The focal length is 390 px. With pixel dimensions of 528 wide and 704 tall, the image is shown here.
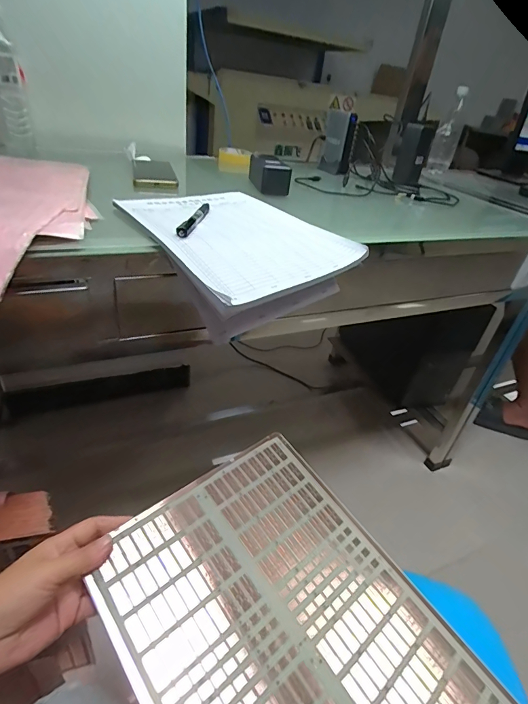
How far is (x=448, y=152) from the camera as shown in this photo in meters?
1.18

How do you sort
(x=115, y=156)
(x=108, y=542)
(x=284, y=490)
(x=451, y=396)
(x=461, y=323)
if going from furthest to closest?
(x=451, y=396) → (x=461, y=323) → (x=115, y=156) → (x=284, y=490) → (x=108, y=542)

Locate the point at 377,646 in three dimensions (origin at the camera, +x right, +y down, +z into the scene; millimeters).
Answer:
(100, 258, 342)

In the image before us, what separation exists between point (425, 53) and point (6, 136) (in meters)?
1.05

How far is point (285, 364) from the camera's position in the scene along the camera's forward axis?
58.85 inches

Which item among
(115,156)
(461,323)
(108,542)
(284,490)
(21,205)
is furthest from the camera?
(461,323)

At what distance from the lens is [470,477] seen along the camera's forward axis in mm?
1205

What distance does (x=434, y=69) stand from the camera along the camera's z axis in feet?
3.50

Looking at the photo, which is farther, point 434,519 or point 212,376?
point 212,376

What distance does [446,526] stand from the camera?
1.02 metres

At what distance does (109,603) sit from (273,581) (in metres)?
0.14

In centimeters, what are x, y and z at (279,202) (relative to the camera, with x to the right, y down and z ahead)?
(2.9, -27.6, 72.0)

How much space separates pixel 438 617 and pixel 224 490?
0.24 metres

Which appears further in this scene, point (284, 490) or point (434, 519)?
point (434, 519)

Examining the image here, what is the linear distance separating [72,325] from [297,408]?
2.743ft

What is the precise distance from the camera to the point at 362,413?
1280 mm

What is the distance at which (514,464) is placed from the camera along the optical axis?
1251 mm

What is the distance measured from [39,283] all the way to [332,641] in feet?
1.49

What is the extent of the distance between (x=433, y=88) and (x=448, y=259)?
71.2cm

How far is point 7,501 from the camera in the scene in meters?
0.53

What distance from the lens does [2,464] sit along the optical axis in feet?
3.04

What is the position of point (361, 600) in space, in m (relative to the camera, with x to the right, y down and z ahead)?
(0.091, 0.233, 0.365)

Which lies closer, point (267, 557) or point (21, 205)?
point (267, 557)
